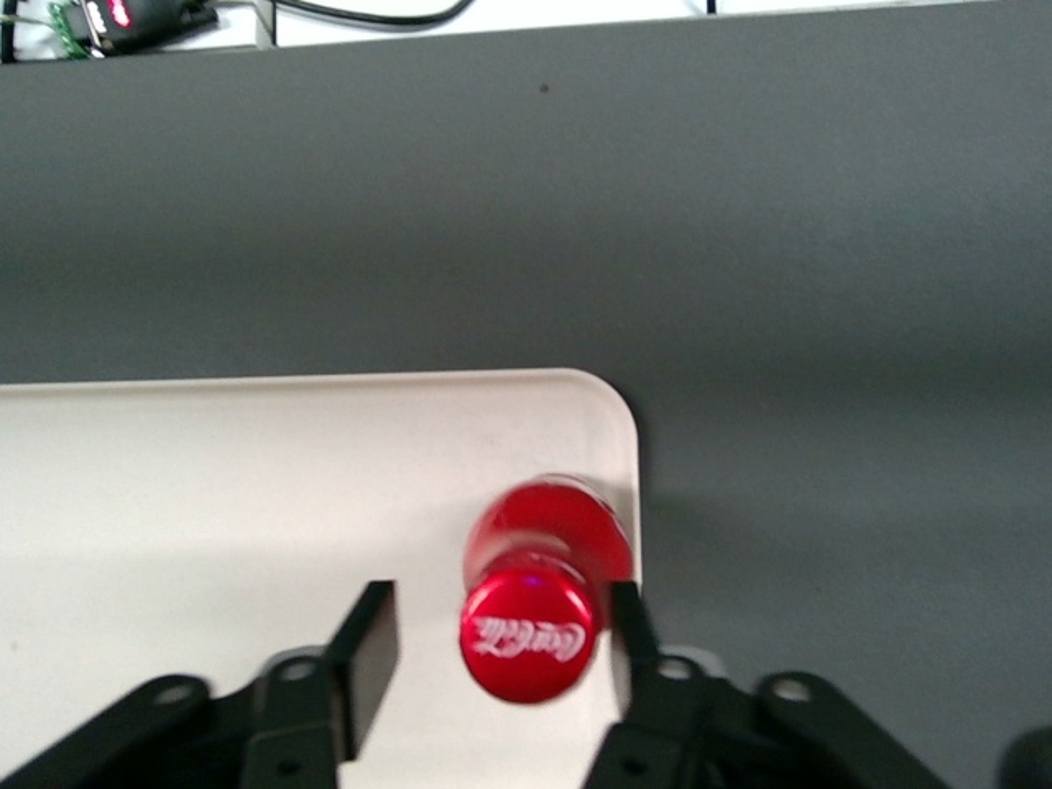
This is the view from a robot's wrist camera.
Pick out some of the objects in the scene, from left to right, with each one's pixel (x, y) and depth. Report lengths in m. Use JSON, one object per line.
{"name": "white tray", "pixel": [209, 530], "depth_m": 0.301}
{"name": "red Coca-Cola bottle", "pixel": [539, 561], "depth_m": 0.141}

